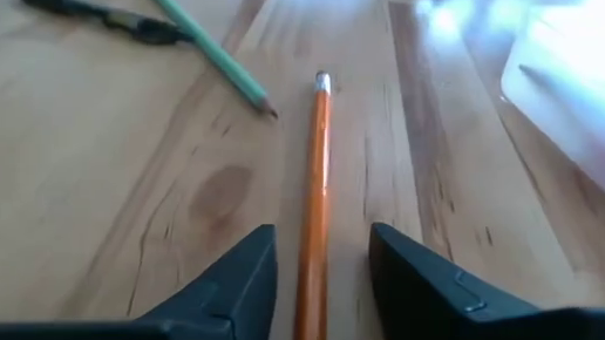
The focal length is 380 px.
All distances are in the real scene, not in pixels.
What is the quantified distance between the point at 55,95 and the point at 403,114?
0.408ft

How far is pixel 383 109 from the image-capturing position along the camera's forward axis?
0.469 feet

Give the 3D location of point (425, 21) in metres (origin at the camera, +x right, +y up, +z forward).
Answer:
(0.067, 0.081, 0.210)

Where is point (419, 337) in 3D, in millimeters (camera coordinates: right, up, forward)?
(22, -32, 72)

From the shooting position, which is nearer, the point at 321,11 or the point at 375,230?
the point at 375,230

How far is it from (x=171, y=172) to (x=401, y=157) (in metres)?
0.071

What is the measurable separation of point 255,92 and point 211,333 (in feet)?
0.325

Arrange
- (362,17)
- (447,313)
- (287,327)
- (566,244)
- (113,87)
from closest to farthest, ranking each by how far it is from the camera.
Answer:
(447,313) → (287,327) → (566,244) → (113,87) → (362,17)

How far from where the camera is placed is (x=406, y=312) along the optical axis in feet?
0.254

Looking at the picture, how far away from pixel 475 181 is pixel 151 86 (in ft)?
0.378

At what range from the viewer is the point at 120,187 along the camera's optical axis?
0.104m

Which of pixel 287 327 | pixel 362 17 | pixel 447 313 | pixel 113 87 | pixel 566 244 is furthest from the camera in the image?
pixel 362 17

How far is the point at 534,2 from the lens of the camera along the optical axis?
25.5cm

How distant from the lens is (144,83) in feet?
0.454

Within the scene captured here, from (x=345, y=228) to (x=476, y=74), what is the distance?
112 mm

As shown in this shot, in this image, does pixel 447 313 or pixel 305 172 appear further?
pixel 305 172

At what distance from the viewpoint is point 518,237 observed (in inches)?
4.19

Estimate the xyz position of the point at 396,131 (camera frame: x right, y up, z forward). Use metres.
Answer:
(0.032, 0.013, 0.133)

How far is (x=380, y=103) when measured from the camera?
5.72 inches

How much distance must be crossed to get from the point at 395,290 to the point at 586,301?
0.056 meters

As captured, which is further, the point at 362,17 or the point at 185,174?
the point at 362,17

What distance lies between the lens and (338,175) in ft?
0.376

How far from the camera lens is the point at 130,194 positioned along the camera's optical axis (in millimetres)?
102
